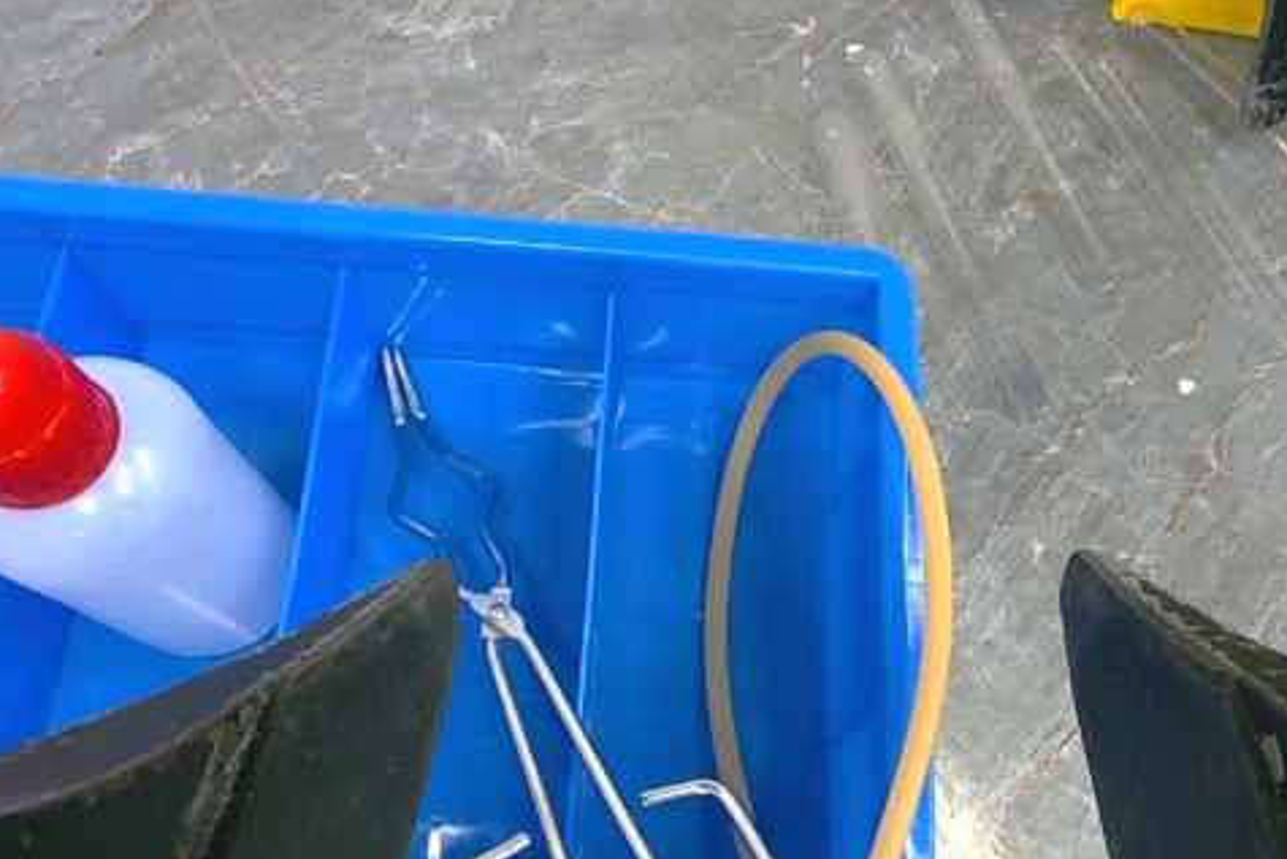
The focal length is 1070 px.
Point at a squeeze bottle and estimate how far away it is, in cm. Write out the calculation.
Pixel: (96, 489)
Endpoints: (41, 591), (148, 368)
Span in pixels = sqrt((148 - 41)**2 + (591 - 368)**2) = 247 px
Physical span ~ 5.7 cm
Distance = focal length * physical span / span in pixels = 1070 * 5.7 / 247 = 24.7 cm
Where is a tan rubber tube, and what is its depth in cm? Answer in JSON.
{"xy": [825, 342], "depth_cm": 33.0}
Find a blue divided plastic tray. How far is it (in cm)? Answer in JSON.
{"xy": [632, 340], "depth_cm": 36.2}
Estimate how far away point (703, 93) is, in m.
0.446
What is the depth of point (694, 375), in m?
0.386
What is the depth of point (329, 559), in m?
0.322
